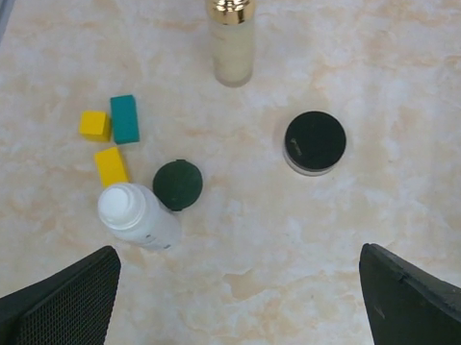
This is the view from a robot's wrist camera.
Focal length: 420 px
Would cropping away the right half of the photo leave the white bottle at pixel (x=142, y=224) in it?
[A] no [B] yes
[B]
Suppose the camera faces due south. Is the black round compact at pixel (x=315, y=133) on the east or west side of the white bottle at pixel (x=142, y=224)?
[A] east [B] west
[B]
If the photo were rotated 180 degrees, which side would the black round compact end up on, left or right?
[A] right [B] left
[B]
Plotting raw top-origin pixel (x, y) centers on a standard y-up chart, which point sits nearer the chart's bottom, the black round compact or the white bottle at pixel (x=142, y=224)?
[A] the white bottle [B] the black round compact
[B]
